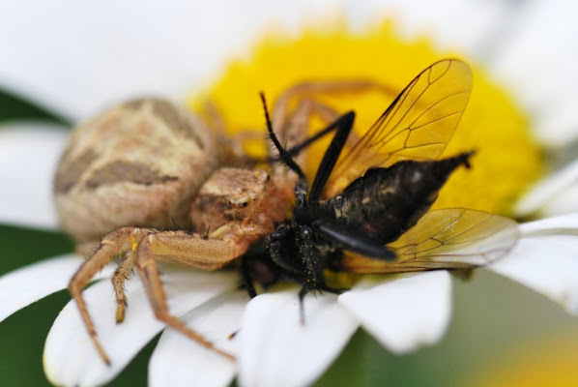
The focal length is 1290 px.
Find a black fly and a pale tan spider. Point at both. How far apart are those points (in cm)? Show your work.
Black fly: at (383, 197), depth ≈ 4.1 cm
Pale tan spider: at (173, 189), depth ≈ 4.7 cm
Gap across the image ≈ 0.7 cm
Depth gap = 4.7 - 4.1 = 0.6 cm
Straight-line distance = sqrt(gap across the image^2 + depth gap^2) = sqrt(0.7^2 + 0.6^2) = 0.9 cm
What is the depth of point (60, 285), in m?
0.04
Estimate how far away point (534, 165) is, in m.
0.05
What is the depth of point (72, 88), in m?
0.06
